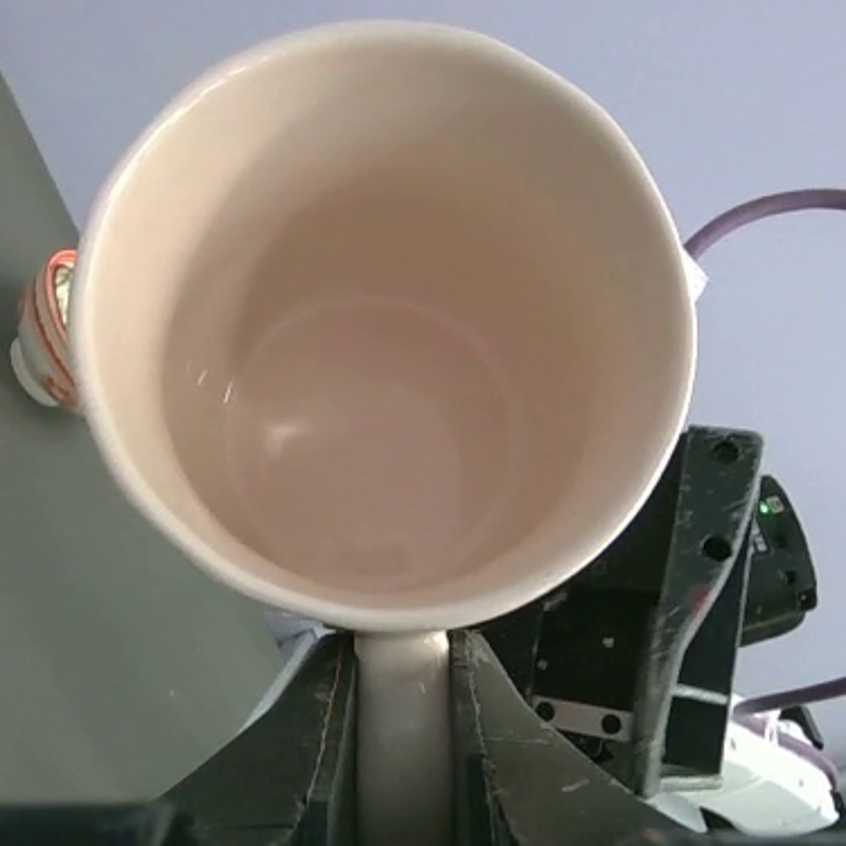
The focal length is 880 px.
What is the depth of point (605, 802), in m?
0.08
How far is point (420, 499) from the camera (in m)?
0.17
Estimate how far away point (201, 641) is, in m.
0.66
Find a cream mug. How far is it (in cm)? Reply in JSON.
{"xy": [382, 325], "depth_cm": 17.0}
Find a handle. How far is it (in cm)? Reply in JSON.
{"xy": [402, 673], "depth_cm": 12.9}
